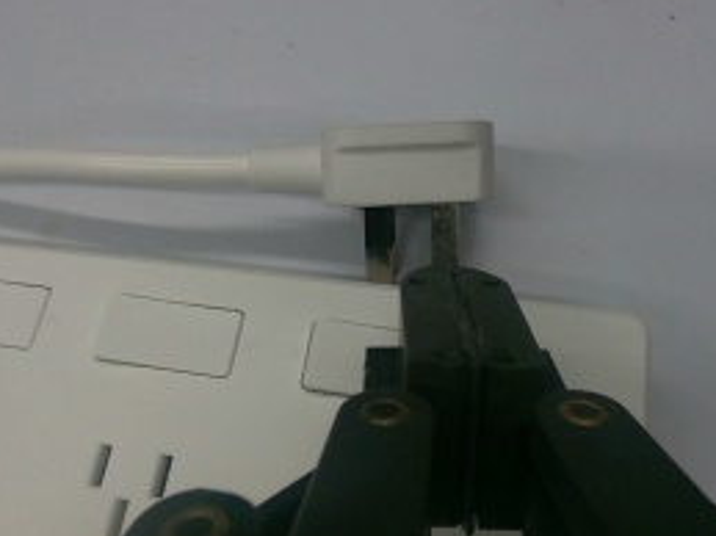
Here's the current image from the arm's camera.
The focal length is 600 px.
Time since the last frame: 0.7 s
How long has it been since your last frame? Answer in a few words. 0.7 seconds
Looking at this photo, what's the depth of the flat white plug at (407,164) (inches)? 4.6 in
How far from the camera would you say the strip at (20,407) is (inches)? 4.9 in
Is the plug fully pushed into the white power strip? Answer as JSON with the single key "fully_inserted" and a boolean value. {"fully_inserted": false}
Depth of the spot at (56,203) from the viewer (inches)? 6.8 in
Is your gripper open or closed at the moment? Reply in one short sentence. My gripper is closed, with its jaws together.
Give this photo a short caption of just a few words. Robot gripper beside a white plug and power strip
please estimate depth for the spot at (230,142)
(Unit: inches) 6.7 in
